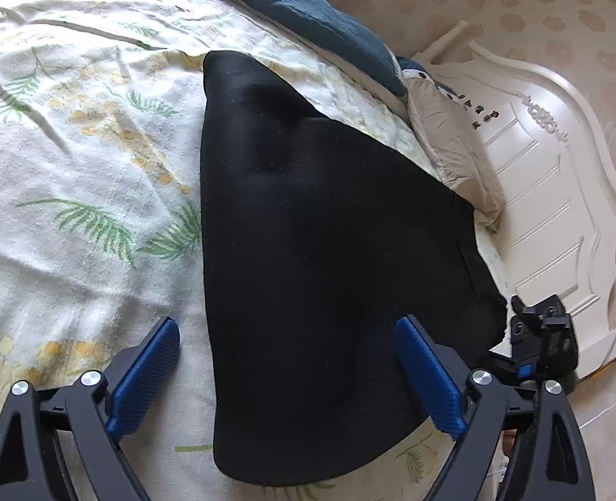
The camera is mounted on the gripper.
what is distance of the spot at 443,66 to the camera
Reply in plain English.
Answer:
It's roughly 1.134 m from the lens.
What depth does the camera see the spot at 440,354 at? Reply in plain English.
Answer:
The spot at 440,354 sits about 0.092 m away.
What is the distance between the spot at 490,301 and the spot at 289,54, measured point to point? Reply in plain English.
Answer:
Approximately 0.517 m.
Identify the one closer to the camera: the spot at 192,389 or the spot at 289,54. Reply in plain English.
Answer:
The spot at 192,389 is the nearer one.
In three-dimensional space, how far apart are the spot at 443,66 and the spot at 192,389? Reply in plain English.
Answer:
It comes to 1.617 m.
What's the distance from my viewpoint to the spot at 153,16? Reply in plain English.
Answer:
It's roughly 0.214 m from the lens.
